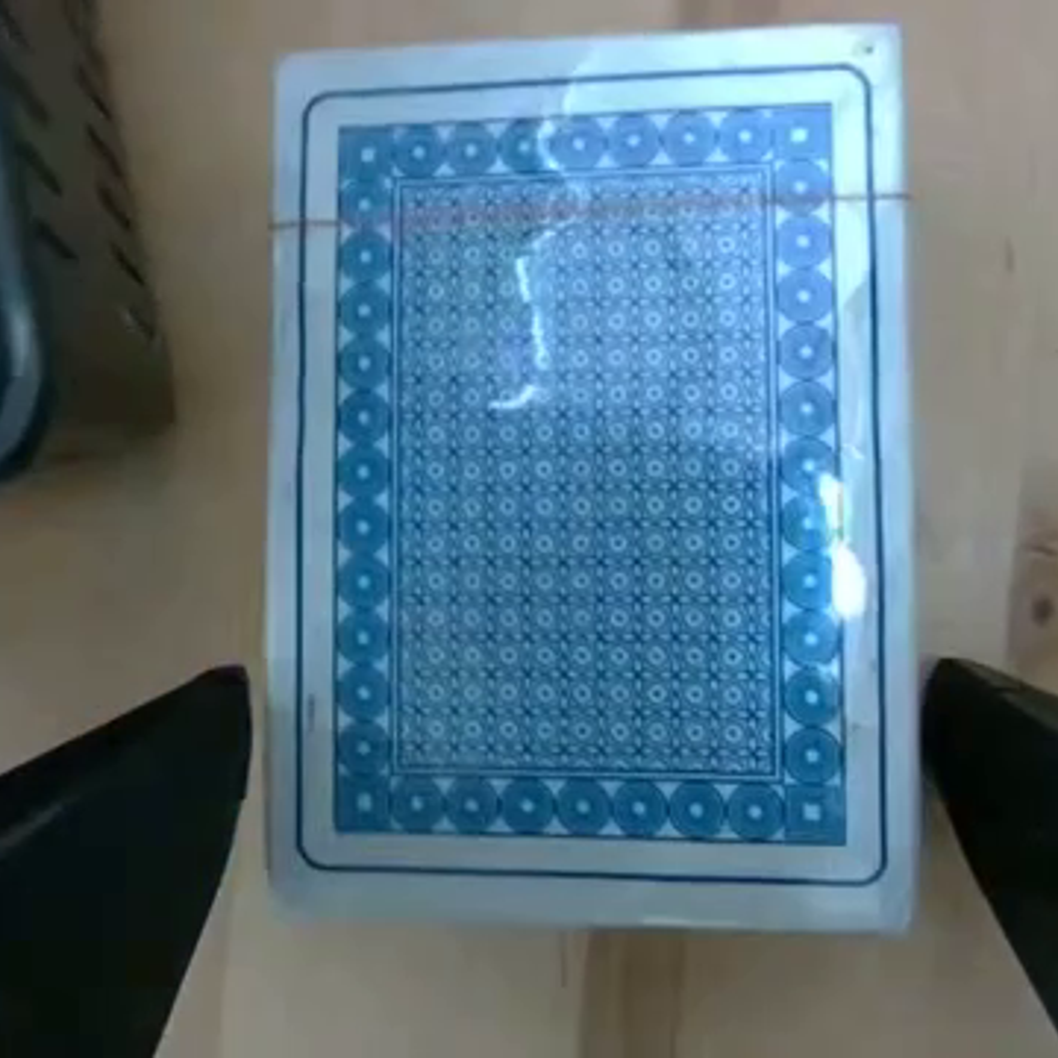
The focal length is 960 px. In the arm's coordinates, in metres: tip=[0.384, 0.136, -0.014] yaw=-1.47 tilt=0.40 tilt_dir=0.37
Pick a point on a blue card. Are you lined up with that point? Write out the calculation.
Blue card: pixel (592, 636)
Where the gripper would land: (599, 704)
Offset right in the image ≈ 0.000 m
Offset up in the image ≈ 0.009 m
Image right, in the arm's axes = (cos(yaw), sin(yaw)) = (cos(-1.47), sin(-1.47)) = (0.101, -0.995)
Image up, in the arm's axes = (-sin(yaw), cos(yaw)) = (0.995, 0.101)
Move = offset right · image right + offset up · image up = 0.000 · (0.101, -0.995) + 0.009 · (0.995, 0.101) = (0.009, 0.001) m
Goal = tip + move = (0.384, 0.136) + (0.009, 0.001) = (0.393, 0.137) m
Length of the move = √(0.009² + 0.001²) = 0.009 m
Lined up (within 0.02 m)? 0.009 < 0.02, so yes
